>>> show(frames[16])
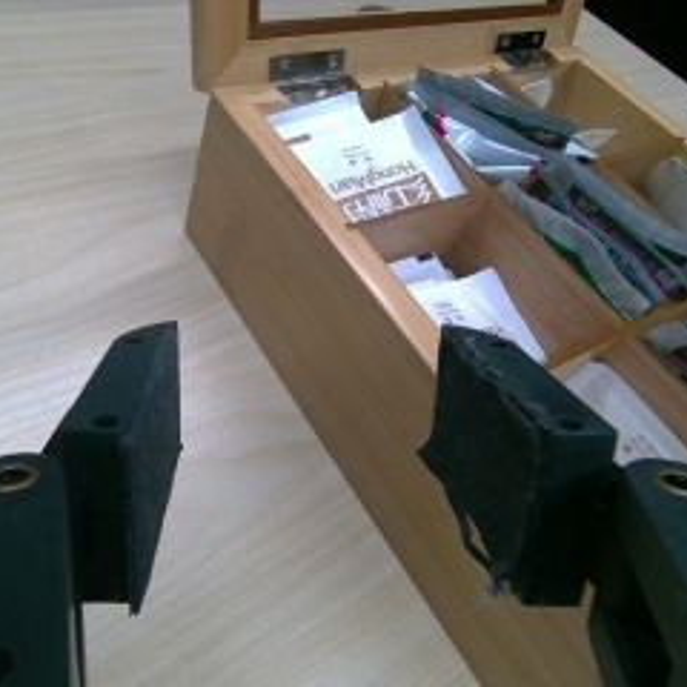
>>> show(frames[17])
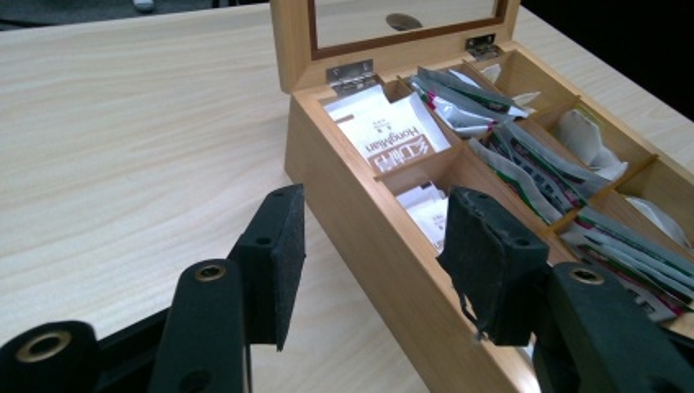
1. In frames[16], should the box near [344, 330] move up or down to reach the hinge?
up
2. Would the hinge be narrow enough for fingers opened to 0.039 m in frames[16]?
yes
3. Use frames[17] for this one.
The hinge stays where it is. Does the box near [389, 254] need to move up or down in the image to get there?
up
